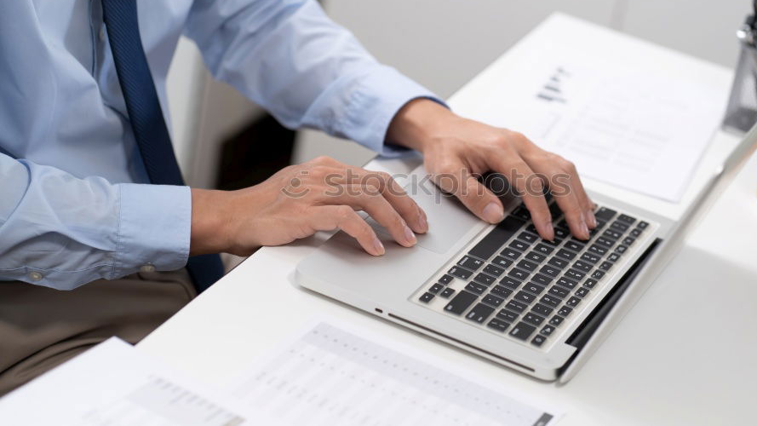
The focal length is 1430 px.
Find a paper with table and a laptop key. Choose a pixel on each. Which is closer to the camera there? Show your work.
Paper with table: at (605, 106), depth ≈ 140.1 cm
Laptop key: at (496, 238), depth ≈ 110.6 cm
Depths: 110.6 < 140.1
Answer: laptop key
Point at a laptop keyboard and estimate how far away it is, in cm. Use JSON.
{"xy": [535, 273], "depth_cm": 106.8}
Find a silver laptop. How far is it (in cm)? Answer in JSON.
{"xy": [522, 268], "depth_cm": 107.0}
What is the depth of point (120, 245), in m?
1.087
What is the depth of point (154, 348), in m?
0.966
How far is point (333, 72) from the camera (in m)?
1.330
